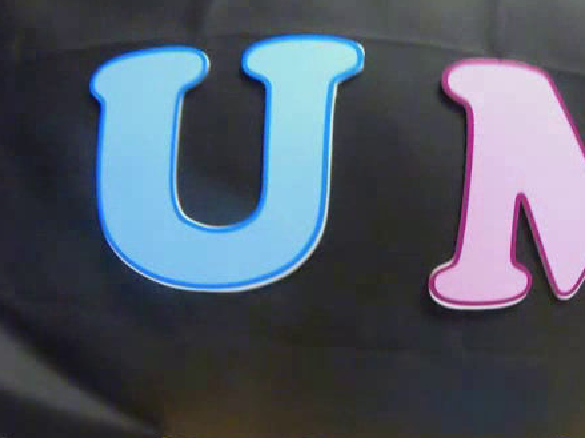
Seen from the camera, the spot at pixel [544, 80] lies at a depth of 39.9 cm.
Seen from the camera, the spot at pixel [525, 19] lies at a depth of 40.3 cm.
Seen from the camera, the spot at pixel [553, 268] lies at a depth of 40.1 cm.
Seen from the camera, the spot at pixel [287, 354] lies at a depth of 46.4 cm.
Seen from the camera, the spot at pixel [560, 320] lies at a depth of 40.5 cm.
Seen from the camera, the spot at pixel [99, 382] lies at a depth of 53.3 cm.
